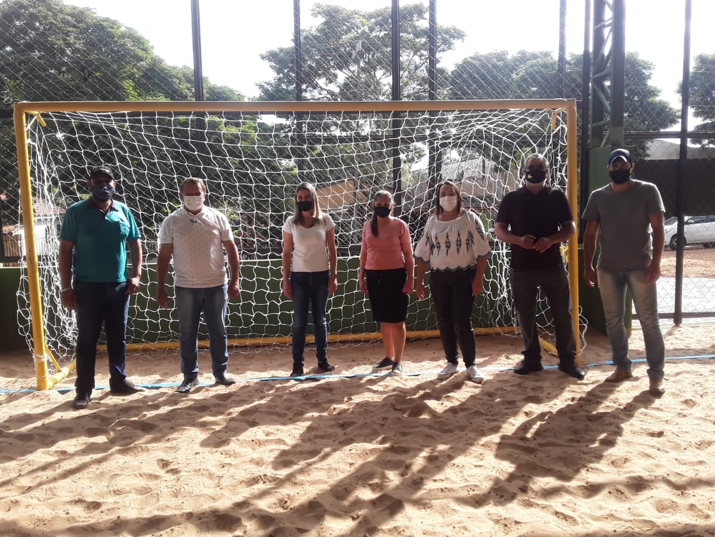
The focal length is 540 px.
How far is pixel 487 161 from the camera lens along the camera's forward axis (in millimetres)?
5246

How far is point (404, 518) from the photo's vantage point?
6.89 feet

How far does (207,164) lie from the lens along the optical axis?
207 inches

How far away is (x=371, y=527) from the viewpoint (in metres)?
2.05

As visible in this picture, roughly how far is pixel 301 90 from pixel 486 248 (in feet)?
9.16

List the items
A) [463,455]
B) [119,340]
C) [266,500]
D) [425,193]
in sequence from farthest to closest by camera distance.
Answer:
[425,193], [119,340], [463,455], [266,500]

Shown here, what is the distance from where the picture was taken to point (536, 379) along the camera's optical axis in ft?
12.6

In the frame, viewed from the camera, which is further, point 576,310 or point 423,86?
point 423,86

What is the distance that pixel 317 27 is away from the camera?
543cm

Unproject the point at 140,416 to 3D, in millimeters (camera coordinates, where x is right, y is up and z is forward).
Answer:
(-1310, -892, 3271)

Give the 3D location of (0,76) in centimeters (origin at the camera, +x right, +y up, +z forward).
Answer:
(-354, 190, 538)

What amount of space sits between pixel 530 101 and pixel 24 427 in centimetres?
404

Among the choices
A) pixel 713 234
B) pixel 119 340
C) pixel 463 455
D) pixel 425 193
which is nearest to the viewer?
pixel 463 455

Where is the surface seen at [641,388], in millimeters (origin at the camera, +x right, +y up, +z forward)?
(1877, -792, 3582)

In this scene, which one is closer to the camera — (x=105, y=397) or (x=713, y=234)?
(x=105, y=397)

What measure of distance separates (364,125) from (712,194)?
4.04 metres

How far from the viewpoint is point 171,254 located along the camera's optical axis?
3.77m

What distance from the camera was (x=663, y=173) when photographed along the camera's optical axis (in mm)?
5754

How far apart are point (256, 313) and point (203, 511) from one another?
10.5ft

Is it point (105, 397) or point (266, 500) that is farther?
point (105, 397)

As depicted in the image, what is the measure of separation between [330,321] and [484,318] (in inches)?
61.6

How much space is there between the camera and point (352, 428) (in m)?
3.02

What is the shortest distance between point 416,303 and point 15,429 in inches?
137
